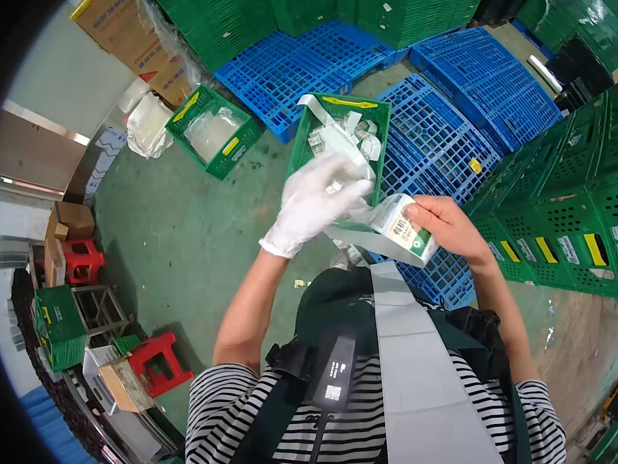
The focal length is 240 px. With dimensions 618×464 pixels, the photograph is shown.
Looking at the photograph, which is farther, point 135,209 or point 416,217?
point 135,209

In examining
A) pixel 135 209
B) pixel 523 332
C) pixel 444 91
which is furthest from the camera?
pixel 135 209

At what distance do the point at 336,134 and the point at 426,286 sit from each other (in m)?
0.860

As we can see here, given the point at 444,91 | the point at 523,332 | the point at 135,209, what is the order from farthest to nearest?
the point at 135,209
the point at 444,91
the point at 523,332

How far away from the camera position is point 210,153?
4.504 feet

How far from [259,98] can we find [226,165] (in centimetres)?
43.4

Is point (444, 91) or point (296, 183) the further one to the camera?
point (444, 91)

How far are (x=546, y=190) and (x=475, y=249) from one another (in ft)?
1.388

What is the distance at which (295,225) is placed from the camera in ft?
0.901

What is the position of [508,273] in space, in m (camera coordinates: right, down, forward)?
(0.830, 0.178, 0.724)

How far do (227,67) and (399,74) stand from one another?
1135 millimetres

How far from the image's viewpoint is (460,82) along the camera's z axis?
992mm

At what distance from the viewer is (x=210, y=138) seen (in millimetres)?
1394

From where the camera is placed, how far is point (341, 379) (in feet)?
0.492

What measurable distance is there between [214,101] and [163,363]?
1.871 m

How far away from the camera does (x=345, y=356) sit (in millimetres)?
162

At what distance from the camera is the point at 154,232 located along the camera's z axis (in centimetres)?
139.6

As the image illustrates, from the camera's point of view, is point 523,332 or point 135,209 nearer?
point 523,332

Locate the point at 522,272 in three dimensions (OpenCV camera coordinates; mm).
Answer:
(820, 162, 631)

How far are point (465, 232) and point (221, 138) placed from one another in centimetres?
152.8

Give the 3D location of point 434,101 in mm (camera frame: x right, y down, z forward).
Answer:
(672, -738, 1032)

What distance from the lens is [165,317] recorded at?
1341 millimetres

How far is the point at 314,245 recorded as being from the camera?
1231 mm
